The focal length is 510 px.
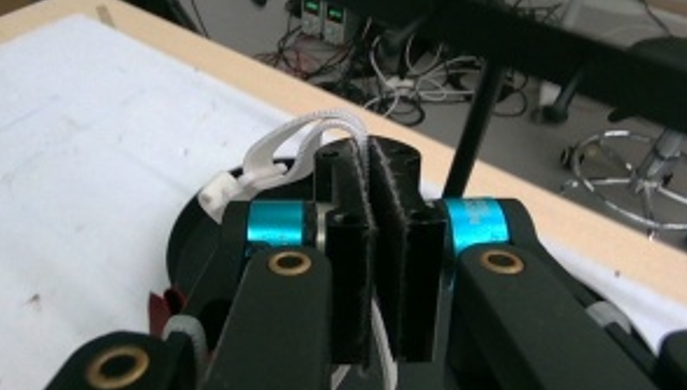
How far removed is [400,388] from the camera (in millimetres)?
293

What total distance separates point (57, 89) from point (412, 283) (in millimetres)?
477

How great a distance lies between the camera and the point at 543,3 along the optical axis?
2.09m

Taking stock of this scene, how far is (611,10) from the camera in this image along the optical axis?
2.15 metres

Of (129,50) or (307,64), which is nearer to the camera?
(129,50)

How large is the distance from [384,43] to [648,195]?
2.713ft

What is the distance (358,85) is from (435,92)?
23.8cm

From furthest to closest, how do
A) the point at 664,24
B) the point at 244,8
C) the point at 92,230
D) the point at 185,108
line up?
the point at 664,24
the point at 244,8
the point at 185,108
the point at 92,230

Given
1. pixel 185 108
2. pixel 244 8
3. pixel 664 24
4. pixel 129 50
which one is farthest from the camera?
pixel 664 24

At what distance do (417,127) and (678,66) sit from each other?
129.9cm

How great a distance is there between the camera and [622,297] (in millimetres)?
349

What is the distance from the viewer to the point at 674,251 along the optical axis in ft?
1.31

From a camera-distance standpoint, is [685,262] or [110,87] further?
[110,87]

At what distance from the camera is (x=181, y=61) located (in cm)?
50.0

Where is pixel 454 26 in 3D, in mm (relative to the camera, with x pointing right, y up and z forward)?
(47, 72, 217)

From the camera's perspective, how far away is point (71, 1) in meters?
0.61

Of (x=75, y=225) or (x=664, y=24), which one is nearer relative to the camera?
(x=75, y=225)

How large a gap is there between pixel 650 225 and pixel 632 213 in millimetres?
68

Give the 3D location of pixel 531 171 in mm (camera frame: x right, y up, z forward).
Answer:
(505, 65, 1406)

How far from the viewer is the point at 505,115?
5.135ft

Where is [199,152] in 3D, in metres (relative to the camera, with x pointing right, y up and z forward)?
(-0.119, 0.035, 0.411)

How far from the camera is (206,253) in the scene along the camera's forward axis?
1.133 ft

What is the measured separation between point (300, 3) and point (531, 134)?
0.92 metres
